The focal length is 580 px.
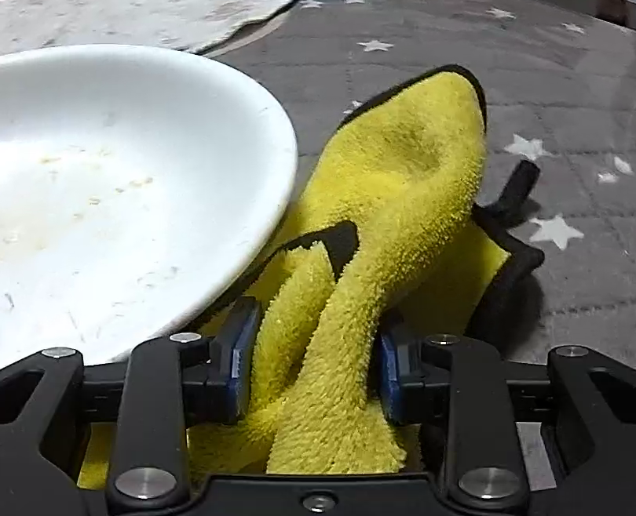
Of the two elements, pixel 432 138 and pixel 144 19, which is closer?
pixel 432 138

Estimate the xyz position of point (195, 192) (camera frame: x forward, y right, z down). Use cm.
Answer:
(22.9, -4.8, -2.5)

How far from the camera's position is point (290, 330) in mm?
123

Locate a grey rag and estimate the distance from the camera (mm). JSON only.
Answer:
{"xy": [100, 17], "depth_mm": 440}

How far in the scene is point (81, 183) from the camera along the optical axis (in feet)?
0.79

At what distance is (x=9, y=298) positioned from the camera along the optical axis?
18.7 centimetres

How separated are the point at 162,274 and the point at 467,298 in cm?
10.3

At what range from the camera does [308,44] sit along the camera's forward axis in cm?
38.5

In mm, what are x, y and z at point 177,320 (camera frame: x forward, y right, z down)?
(127, -31, 14)

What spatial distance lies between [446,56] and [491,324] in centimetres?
26.9

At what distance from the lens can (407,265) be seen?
0.13 meters

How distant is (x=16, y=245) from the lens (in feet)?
0.68

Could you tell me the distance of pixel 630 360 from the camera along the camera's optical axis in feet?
0.59

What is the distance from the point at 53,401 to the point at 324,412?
1.97 inches

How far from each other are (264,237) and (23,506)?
111 millimetres

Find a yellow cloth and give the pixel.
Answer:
(382, 198)

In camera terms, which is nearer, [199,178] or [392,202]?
[392,202]

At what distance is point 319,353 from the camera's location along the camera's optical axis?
0.377 ft

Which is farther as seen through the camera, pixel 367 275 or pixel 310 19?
pixel 310 19
